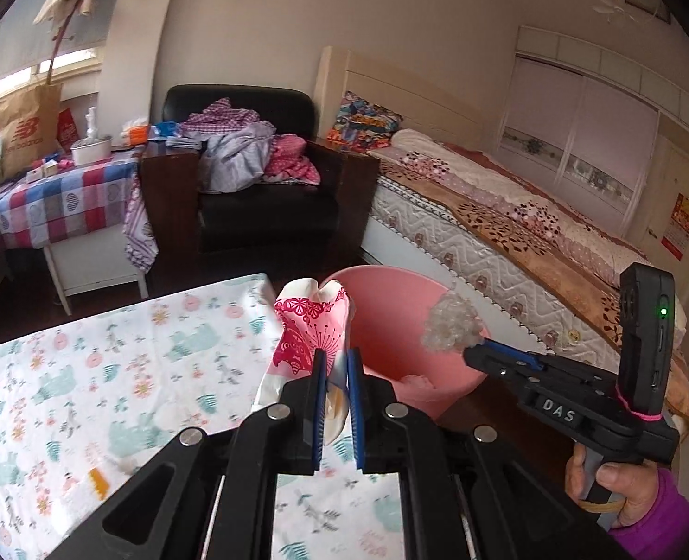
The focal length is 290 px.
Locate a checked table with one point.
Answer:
(47, 202)

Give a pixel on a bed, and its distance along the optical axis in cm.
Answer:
(502, 221), 95.3 cm

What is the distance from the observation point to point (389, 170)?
123.5 cm

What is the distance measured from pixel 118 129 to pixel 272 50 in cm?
92.1

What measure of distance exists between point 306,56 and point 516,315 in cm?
170.3

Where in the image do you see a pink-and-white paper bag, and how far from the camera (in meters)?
(310, 330), 0.147 meters

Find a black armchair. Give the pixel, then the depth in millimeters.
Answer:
[266, 202], 995 millimeters

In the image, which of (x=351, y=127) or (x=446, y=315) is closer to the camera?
(x=446, y=315)

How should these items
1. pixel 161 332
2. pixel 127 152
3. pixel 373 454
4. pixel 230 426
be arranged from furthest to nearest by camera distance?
1. pixel 127 152
2. pixel 161 332
3. pixel 230 426
4. pixel 373 454

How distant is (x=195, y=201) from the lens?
799mm

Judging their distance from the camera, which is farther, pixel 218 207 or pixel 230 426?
pixel 218 207

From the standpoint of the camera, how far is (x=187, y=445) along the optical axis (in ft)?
0.185

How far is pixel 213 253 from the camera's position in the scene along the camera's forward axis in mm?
931

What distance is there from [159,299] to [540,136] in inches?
135.62

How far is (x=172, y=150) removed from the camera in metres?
0.727

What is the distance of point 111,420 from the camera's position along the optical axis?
174 mm

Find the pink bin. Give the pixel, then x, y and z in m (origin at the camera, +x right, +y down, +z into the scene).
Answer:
[386, 308], at (0.067, 0.046, 0.446)

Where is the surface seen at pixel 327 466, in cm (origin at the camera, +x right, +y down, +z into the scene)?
(-1.4, 15.8, 20.5)

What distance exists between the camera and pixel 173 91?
0.967 m

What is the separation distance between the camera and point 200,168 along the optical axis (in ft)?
3.043

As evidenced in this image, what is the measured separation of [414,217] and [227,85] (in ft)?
3.744

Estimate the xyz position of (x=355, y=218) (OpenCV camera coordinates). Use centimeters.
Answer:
(5.1, -27.6, 125.4)
